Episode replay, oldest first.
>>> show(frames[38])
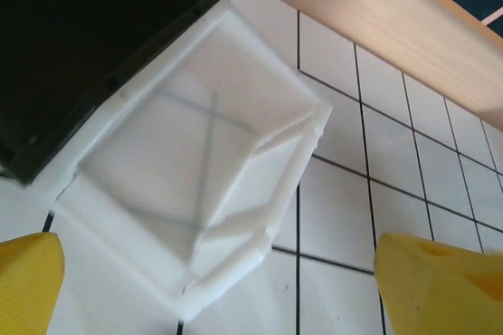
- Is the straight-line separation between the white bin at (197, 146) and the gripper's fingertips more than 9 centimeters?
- yes
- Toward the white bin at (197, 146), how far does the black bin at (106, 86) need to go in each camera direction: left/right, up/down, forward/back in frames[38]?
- 4.4 centimeters right, 4.0 centimeters down, 10.5 centimeters forward
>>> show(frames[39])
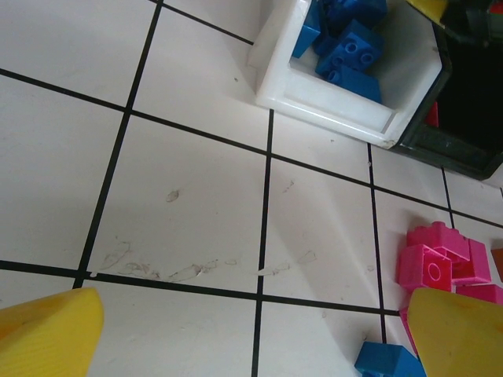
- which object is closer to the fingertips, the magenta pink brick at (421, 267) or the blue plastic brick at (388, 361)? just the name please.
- the blue plastic brick
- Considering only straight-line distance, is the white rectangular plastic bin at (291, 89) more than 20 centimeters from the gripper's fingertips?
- no
